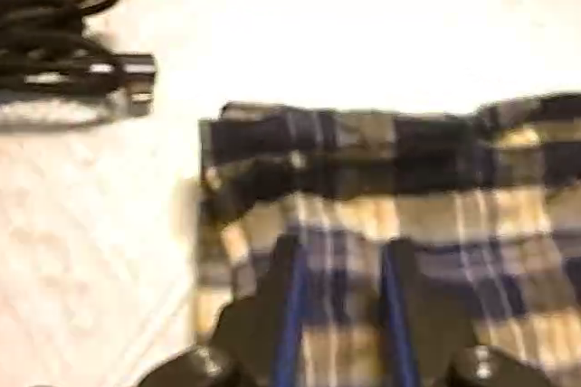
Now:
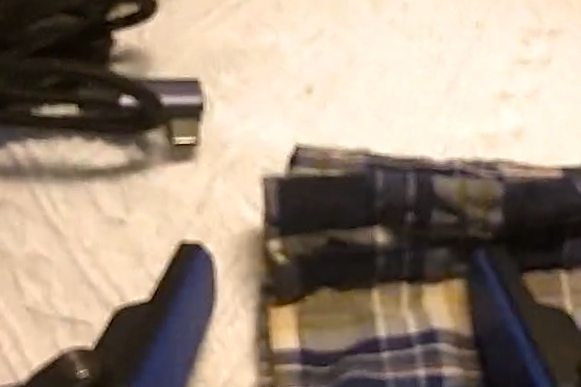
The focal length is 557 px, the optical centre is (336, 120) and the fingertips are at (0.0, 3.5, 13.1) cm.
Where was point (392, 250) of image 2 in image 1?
[307, 171]
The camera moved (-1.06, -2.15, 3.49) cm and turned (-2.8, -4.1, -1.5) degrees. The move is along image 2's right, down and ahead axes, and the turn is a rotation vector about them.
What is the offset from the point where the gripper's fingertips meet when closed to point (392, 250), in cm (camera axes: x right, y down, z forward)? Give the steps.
Match in image 1: (307, 171)
Lens distortion: small
With the camera's turn undone = (307, 171) rotated by (2.8, 4.1, 1.5) degrees = (346, 143)
Shift in y = 143 - 250 = -107 px
Pixels from centre = 143 - 120 = 23 px
Depth = (focal length * move down - pixels from centre * move ahead) / shift = (557 * (-2.15) - 23 * 3.49) / (-107) = (-1197.55 - 80.27) / (-107) = -1277.82 / (-107) = 11.9 cm
Right of the camera = (x - centre x) * depth / focal length = (392 - 336) * 11.9 / 557 = 1.2 cm
Down from the camera = (y - centre y) * depth / focal length = (250 - 120) * 11.9 / 557 = 2.8 cm
From the fingertips = (right, down, depth) - fingertips = (1.2, 2.8, 11.9) - (0.0, 3.5, 13.1) = (1.2, -0.7, -1.2) cm
Between the fingers? yes
